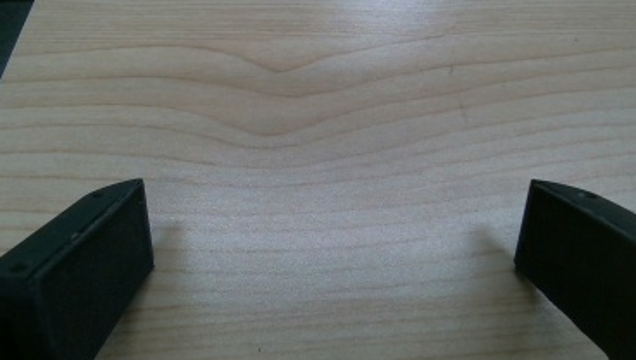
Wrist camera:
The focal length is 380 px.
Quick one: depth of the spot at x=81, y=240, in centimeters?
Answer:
It's 6.1 centimeters away.
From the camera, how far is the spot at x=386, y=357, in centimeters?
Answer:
About 8.9 centimeters.
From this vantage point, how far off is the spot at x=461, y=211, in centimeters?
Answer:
Roughly 10.6 centimeters.
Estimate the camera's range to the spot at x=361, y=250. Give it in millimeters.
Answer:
It's 100 millimeters away.
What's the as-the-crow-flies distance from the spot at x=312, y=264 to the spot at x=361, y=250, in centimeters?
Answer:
That's roughly 1.3 centimeters.
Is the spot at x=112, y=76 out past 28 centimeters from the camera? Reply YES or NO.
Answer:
NO
